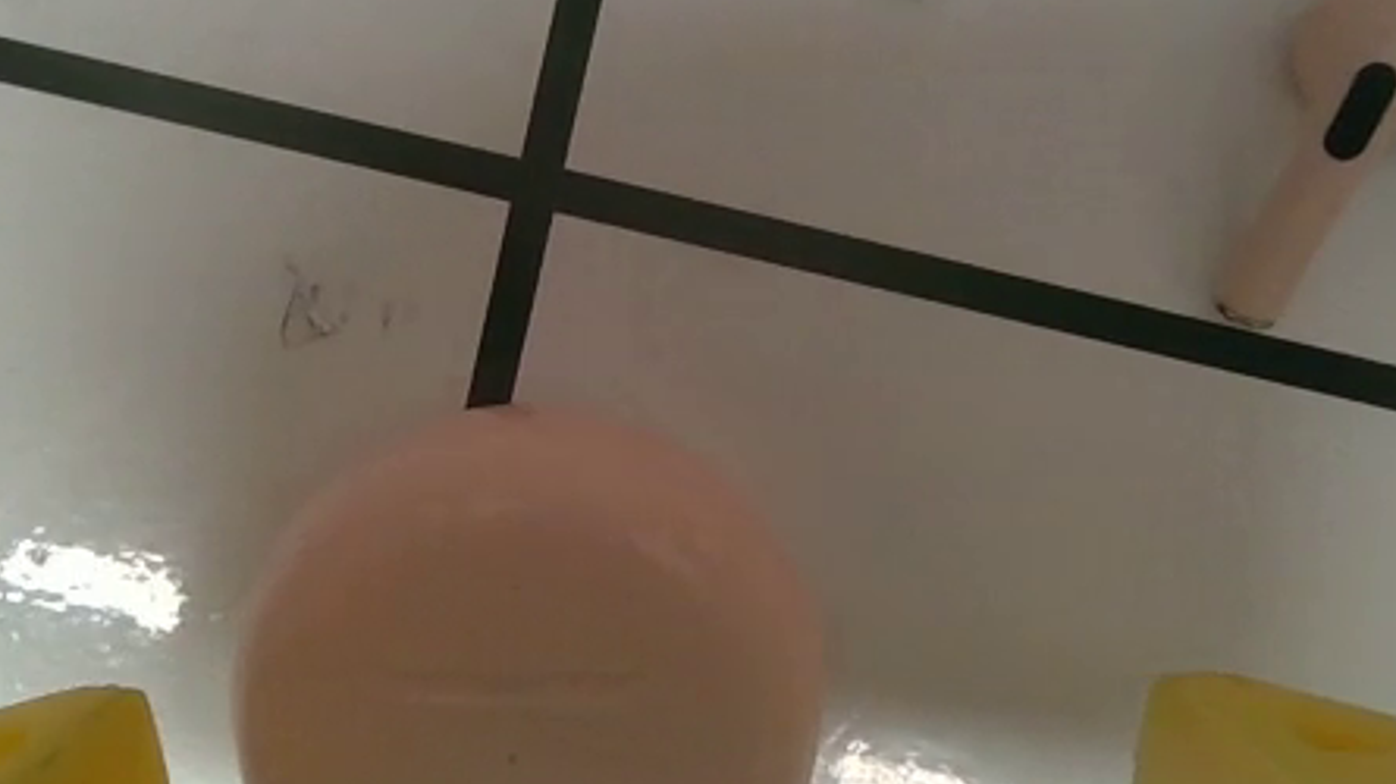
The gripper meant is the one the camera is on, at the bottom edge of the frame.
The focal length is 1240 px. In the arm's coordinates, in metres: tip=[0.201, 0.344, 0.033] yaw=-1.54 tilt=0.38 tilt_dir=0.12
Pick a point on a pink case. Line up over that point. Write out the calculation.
Pink case: at (528, 732)
Going straight down, the gripper lands at: (649, 719)
Gap right in the picture ~ -0.010 m
Gap up in the picture ~ -0.002 m
Picture right, in the arm's axes = (cos(yaw), sin(yaw)) = (cos(-1.54), sin(-1.54)) = (0.031, -1.000)
Picture up, in the arm's axes = (-sin(yaw), cos(yaw)) = (1.000, 0.031)
Move = gap right * picture right + gap up * picture up = -0.010 * (0.031, -1.000) + (-0.002) * (1.000, 0.031) = (-0.002, 0.010) m
Goal = tip + move = (0.201, 0.344) + (-0.002, 0.010) = (0.199, 0.354) m
Length of the move = sqrt((-0.002)**2 + 0.010**2) = 0.010 m
Lined up already (within 0.02 m)? 0.010 < 0.02, so yes
